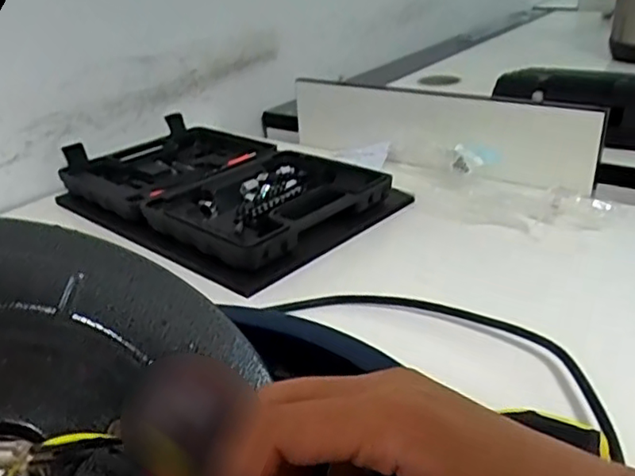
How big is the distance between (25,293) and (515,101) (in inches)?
22.08

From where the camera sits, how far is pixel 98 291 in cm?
26.3

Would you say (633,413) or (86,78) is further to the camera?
(86,78)

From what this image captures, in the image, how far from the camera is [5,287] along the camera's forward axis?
0.803 feet

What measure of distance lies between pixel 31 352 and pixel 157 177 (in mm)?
492

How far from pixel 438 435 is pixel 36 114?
26.94 inches

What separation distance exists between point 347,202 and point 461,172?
16.1cm

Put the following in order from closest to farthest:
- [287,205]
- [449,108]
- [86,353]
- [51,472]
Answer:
[51,472], [86,353], [287,205], [449,108]

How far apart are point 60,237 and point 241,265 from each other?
0.25 m

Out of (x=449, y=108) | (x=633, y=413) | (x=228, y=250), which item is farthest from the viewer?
(x=449, y=108)

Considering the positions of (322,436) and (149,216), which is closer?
(322,436)

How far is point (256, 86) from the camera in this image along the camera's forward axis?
1.04 m

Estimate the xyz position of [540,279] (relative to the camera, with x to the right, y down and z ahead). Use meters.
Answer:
(0.230, 0.043, 0.624)

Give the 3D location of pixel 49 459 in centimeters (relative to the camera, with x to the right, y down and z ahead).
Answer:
(-8.9, 7.4, 20.1)

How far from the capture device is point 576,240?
58.8 centimetres

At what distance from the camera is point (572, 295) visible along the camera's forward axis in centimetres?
62.6

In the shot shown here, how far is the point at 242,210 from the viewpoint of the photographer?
577mm

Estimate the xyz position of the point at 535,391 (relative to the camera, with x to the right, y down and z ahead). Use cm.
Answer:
(14.7, 10.4, 40.7)

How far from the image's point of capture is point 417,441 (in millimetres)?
167

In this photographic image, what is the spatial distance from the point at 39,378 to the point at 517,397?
0.31m

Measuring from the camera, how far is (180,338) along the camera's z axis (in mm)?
267

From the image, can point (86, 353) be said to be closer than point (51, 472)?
No

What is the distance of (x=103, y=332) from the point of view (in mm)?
252
